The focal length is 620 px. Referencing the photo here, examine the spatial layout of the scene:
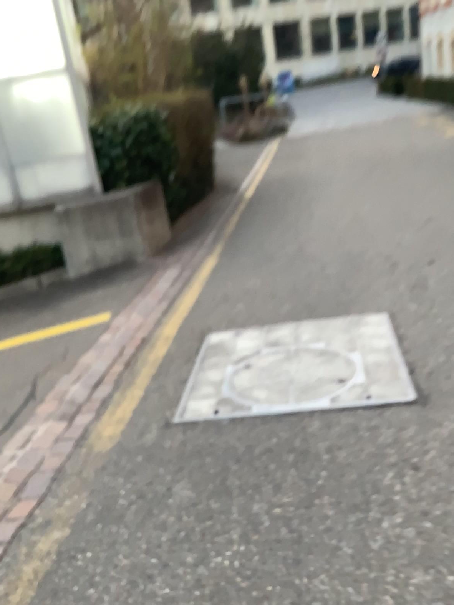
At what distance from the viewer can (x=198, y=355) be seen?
3.50 m

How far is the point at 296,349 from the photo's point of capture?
334cm

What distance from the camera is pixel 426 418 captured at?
2503mm

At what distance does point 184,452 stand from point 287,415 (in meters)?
0.48

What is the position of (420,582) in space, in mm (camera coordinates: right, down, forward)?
(539, 780, 1727)

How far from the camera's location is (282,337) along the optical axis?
3529mm

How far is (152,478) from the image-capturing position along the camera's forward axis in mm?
2436

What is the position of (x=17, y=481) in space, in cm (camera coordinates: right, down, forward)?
(-86, 73, 258)

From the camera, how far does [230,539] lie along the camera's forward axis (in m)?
2.03

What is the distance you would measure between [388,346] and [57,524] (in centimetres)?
181

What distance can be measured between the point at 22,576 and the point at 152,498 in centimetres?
50

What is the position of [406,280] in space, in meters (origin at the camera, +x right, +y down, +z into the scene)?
(1.20, -0.15, 4.16)

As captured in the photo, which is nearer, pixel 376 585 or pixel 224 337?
pixel 376 585

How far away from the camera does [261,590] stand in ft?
5.91

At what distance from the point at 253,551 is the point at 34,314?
341 cm

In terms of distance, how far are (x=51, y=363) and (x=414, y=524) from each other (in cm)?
245

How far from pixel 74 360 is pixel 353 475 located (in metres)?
2.01

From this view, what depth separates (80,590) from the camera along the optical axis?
194 cm

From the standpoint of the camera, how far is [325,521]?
203 cm
